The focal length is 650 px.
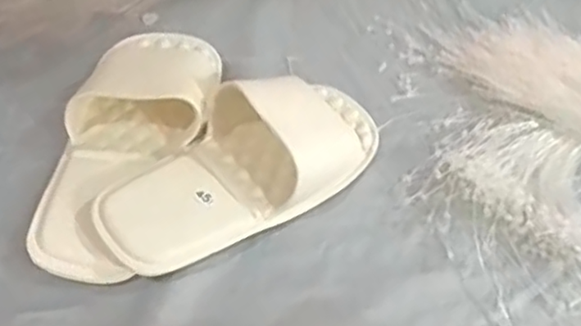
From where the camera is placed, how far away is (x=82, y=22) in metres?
0.558

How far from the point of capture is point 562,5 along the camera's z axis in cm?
66.2

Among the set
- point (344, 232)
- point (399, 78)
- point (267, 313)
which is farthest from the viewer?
point (399, 78)

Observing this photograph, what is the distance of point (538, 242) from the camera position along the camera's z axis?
0.457 metres

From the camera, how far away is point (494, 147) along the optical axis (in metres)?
0.512

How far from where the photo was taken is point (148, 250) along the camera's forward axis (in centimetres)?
40.5

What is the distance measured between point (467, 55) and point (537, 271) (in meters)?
0.215

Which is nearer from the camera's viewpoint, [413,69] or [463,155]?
[463,155]

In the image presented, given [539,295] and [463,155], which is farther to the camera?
[463,155]

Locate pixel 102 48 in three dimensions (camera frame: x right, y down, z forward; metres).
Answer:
(-0.158, -0.095, 0.548)

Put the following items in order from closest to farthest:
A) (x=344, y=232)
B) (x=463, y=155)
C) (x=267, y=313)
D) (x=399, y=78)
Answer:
1. (x=267, y=313)
2. (x=344, y=232)
3. (x=463, y=155)
4. (x=399, y=78)

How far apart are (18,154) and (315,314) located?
247 mm

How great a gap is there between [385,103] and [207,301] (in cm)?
23.5

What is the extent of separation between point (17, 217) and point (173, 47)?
188 mm

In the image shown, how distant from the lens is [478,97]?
55.0 centimetres

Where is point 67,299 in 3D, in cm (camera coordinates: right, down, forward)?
(-13.9, 8.5, 39.3)

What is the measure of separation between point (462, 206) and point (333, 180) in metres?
0.094

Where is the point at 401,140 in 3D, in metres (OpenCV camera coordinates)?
(0.085, -0.017, 0.513)

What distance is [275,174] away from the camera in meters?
0.460

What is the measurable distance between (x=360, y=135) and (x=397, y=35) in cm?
14.2

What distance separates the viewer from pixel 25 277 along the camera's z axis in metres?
0.403

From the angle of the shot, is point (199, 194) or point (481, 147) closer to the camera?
point (199, 194)

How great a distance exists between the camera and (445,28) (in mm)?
619
